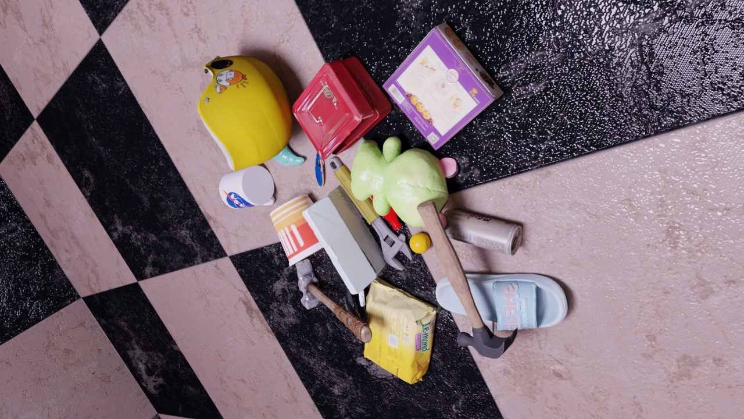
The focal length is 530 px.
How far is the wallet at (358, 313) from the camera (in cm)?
120.8
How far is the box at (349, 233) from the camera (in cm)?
107.7
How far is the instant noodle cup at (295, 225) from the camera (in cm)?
117.6
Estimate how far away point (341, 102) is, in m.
0.929
